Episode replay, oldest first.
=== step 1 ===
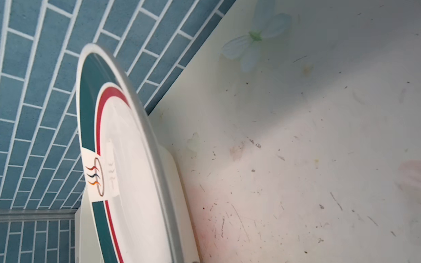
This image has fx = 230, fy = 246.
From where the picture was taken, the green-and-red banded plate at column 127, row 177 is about 6.2 inches away.
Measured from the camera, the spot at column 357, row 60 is 10.4 inches away.
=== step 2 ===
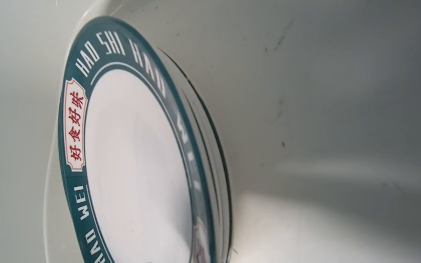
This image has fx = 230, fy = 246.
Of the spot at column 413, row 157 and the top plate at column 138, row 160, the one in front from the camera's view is the spot at column 413, row 157.
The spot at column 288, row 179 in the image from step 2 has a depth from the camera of 4.3 inches.
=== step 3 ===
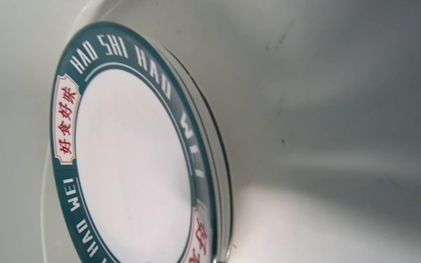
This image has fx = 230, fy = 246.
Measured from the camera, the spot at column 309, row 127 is 4.1 inches away.
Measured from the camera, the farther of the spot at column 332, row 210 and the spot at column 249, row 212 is the spot at column 249, row 212.
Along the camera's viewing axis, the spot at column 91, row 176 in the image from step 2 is 6.8 inches out.
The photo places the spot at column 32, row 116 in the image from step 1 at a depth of 18.3 inches.
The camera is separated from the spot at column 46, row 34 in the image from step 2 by 6.4 inches.
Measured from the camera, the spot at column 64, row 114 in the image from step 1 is 19.4 inches away.
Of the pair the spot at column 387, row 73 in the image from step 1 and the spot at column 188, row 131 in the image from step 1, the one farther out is the spot at column 188, row 131 in the image from step 1.
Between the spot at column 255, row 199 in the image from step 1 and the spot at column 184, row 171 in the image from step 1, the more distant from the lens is the spot at column 184, row 171 in the image from step 1.
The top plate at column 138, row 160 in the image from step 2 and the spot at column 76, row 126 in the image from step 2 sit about 2.5 inches from each other.
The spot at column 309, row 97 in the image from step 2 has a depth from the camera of 3.9 inches.
